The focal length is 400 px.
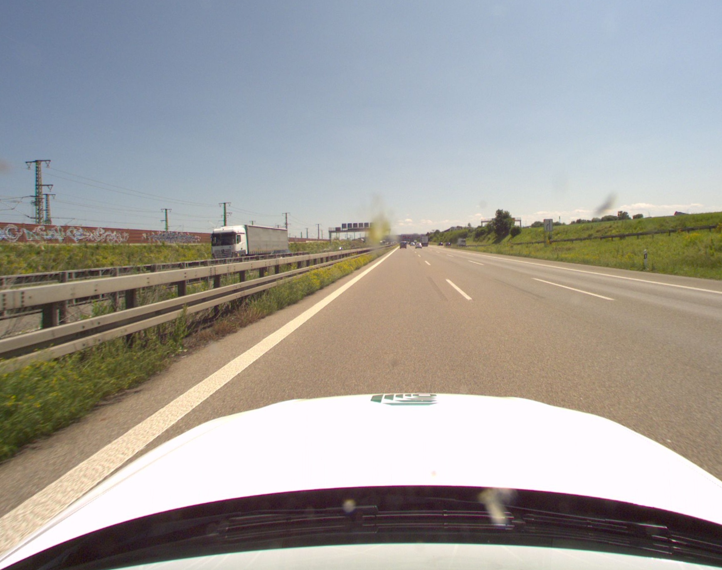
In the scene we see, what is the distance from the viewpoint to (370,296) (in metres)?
11.8

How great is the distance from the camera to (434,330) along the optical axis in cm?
697

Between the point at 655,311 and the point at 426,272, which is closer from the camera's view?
the point at 655,311

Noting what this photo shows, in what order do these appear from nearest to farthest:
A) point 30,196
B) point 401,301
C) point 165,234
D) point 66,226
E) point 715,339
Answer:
point 715,339
point 401,301
point 66,226
point 30,196
point 165,234

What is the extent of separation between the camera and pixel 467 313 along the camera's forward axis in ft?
27.5

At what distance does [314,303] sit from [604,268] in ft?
61.2

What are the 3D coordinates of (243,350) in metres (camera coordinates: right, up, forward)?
(-1.62, -0.89, 6.01)

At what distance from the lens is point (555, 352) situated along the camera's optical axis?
5335mm

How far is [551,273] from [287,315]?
14.5m

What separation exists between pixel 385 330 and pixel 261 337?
205cm

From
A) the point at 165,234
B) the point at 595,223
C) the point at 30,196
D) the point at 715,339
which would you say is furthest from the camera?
the point at 595,223

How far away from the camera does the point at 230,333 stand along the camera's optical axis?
7.36 meters

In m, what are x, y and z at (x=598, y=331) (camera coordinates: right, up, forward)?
(3.98, -0.77, 6.50)

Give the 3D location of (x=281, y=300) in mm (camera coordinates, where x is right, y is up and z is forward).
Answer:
(-1862, -346, 10009)

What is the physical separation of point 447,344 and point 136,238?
6311 cm

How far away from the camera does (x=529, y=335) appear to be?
20.8ft

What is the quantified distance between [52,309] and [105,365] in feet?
4.16

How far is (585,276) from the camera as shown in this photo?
16727 mm

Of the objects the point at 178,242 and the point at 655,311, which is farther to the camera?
the point at 178,242

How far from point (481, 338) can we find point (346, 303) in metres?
4.69

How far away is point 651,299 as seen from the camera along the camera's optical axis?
9.83 meters

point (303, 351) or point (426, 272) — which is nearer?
point (303, 351)

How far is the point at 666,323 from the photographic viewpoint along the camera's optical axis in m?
6.99
